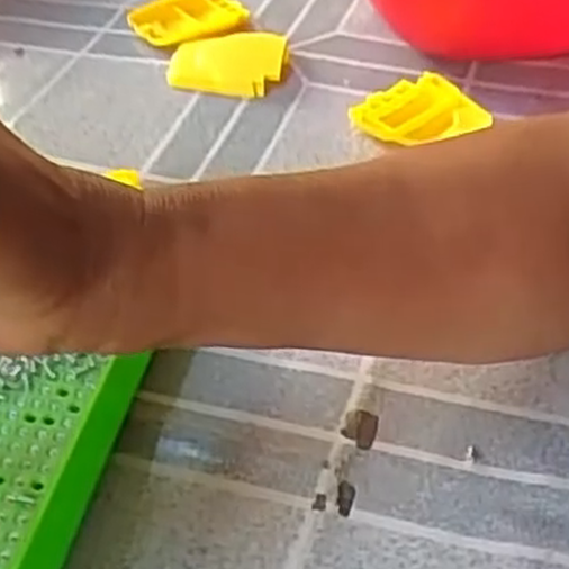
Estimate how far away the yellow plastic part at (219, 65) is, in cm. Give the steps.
Opposite edges: (168, 65), (285, 65)
Actual size ≈ 6.9 cm
Apparent size = 285 - 168 = 117 px
Focal length ≈ 890 px
Distance from the camera = focal length * actual size / apparent size = 890 * 6.9 / 117 = 52.5 cm
